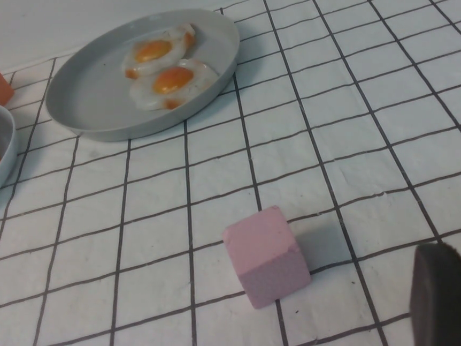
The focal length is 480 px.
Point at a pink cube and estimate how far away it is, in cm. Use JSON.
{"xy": [269, 263], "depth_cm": 24.3}
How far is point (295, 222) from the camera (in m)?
0.302
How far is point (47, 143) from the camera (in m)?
0.427
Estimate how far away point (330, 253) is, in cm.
28.0
